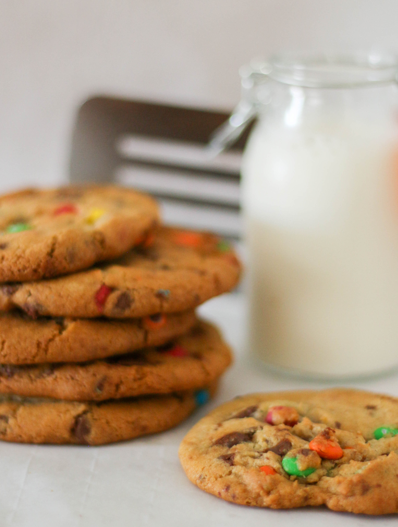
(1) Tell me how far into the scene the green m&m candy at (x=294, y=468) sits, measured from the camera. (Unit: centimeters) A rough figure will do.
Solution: 37 centimeters
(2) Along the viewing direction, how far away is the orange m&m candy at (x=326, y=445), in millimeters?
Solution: 381 millimeters
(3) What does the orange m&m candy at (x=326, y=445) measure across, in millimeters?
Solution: 13 millimeters
